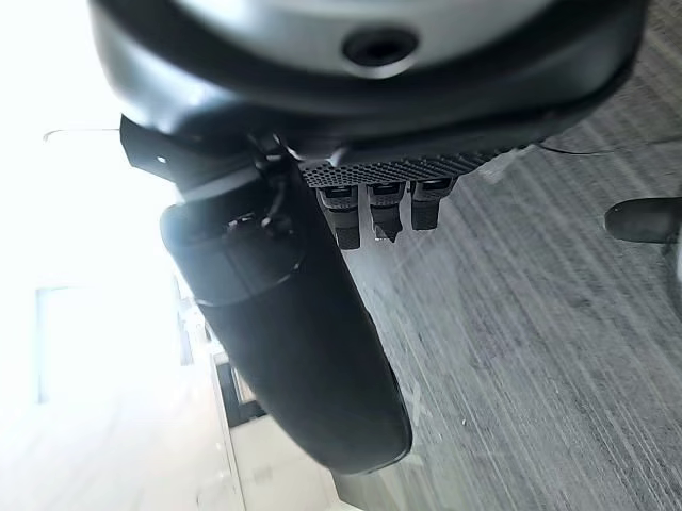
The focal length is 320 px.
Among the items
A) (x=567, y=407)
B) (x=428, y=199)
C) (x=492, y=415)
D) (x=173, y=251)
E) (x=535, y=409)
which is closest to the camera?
(x=173, y=251)

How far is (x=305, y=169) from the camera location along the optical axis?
3.09 inches

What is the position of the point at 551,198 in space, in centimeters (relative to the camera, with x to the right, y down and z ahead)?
(43.0, -13.9, 65.1)

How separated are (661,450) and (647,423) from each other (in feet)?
0.16

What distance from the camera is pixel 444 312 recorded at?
100.5cm

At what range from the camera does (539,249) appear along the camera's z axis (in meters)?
0.70

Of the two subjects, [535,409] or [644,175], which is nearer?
[644,175]

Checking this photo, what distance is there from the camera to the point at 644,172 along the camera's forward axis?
512mm

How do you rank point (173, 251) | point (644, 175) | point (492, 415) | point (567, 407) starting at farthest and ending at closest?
point (492, 415), point (567, 407), point (644, 175), point (173, 251)

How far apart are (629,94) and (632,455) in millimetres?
655

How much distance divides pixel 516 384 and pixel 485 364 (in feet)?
0.31

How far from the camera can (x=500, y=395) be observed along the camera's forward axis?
872 mm

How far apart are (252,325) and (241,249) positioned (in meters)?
0.02

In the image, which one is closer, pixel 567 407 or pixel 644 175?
pixel 644 175

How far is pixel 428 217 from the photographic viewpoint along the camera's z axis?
0.17 metres

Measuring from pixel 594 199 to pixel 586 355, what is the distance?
1.027ft

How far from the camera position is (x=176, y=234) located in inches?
2.31

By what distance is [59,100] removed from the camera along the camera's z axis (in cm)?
104.5

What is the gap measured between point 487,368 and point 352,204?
91.2cm

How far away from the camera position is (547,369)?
73.6 centimetres

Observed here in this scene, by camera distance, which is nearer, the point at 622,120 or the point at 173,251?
the point at 173,251

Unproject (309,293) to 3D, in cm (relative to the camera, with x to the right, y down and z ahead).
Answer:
(-0.6, 0.5, 6.3)

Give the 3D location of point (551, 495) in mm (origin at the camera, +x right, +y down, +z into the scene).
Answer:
(521, 564, 781)
